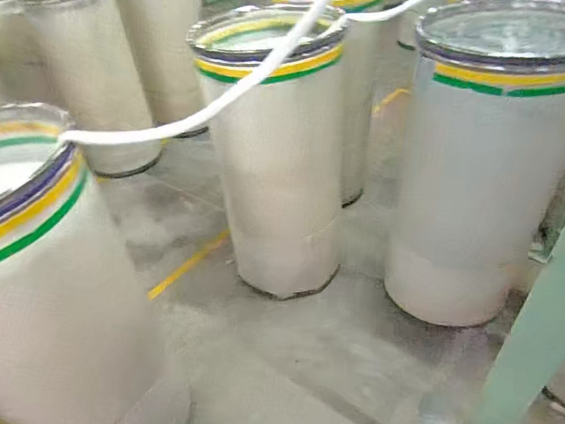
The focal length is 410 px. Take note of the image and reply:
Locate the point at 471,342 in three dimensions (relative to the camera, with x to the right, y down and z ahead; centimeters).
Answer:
(68.7, 47.9, 148.7)

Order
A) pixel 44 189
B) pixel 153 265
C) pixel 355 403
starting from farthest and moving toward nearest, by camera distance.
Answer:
1. pixel 153 265
2. pixel 355 403
3. pixel 44 189

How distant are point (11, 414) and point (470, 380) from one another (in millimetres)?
1553

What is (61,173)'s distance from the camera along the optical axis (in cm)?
80.8

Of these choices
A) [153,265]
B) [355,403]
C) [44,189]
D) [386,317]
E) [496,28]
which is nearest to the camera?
[44,189]

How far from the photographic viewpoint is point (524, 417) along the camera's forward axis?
1.355 m

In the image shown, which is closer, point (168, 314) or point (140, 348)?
point (140, 348)

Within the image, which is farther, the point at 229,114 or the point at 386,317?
the point at 386,317

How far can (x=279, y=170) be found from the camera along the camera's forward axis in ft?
5.355

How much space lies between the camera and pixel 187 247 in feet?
7.922

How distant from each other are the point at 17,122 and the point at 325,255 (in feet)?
4.158

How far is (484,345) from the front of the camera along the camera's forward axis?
4.815 feet

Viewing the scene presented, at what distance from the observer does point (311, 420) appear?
137.3cm

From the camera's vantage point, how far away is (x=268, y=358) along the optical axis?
164.7cm

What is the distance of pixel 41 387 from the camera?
1258 millimetres

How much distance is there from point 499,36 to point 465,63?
0.560 feet

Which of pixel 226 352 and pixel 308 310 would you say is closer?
pixel 226 352

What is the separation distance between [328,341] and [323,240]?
1.410 ft

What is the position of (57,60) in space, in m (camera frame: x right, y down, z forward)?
(-1.312, -0.874, 2.418)

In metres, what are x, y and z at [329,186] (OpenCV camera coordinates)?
(0.188, -0.099, 1.671)

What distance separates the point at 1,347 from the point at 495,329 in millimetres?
1658

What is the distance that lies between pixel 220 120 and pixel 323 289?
86.5 centimetres

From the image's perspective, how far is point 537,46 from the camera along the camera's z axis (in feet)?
4.208
